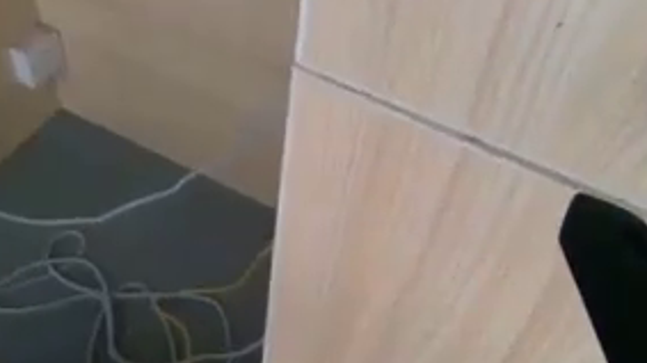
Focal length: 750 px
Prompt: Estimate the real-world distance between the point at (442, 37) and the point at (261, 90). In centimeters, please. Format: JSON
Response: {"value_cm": 86.6}

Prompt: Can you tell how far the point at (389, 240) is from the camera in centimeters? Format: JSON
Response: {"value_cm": 46.7}

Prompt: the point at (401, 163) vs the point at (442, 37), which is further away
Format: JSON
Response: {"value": "point at (401, 163)"}

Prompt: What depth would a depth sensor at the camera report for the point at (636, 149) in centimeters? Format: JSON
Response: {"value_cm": 34.6}

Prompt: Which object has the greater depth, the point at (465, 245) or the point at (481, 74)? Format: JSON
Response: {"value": "point at (465, 245)"}

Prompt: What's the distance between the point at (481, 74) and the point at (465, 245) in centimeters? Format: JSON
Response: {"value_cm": 12.4}

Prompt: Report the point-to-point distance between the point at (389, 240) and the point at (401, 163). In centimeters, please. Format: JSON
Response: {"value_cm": 7.1}

